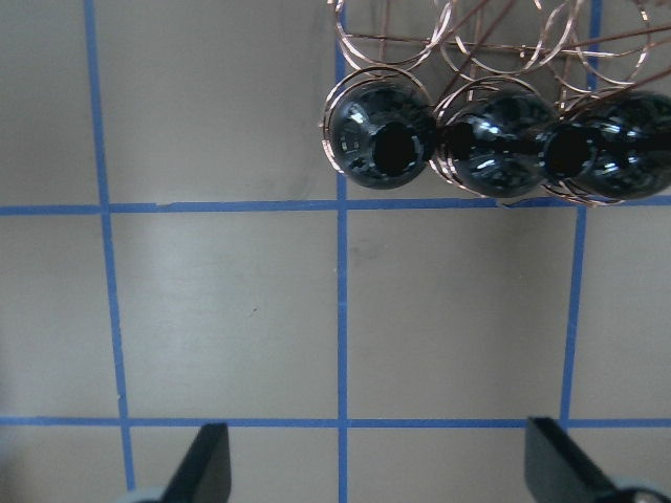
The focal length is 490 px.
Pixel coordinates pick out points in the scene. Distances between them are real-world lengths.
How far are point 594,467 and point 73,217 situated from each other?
0.522 metres

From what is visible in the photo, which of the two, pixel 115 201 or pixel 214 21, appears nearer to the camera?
pixel 214 21

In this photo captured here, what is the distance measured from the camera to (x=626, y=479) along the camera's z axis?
1.745 ft

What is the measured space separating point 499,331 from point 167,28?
0.448 metres

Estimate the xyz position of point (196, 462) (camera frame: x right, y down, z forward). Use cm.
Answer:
(-3.5, 5.2, 12.1)

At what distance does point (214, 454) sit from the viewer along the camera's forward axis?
0.128m

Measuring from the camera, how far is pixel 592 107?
333mm

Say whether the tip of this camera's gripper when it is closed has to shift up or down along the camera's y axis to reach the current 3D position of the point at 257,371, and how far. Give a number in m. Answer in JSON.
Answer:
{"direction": "down", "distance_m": 0.072}

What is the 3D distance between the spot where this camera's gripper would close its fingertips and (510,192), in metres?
0.220

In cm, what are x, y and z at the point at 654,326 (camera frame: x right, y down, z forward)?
(32.7, 7.7, 50.0)

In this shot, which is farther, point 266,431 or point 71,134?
point 266,431

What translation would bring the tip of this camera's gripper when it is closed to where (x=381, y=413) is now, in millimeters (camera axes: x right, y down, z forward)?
(36, 118, 370)

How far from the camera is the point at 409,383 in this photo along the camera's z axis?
523 mm

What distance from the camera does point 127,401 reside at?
54.2 cm

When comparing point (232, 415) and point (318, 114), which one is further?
point (232, 415)

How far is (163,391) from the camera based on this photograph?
21.16 inches

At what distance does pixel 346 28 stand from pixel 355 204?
0.166m

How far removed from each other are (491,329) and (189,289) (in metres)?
0.319

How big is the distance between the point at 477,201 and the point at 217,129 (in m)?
0.267

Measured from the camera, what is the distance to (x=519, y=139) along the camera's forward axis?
301 millimetres

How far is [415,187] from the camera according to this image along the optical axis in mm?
485

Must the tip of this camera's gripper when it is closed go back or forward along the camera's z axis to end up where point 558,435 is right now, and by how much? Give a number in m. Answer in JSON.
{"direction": "back", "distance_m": 0.030}

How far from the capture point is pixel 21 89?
48.4 centimetres

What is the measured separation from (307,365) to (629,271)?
1.127ft

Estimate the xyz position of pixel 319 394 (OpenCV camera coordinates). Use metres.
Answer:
(-0.020, 0.155, 0.530)
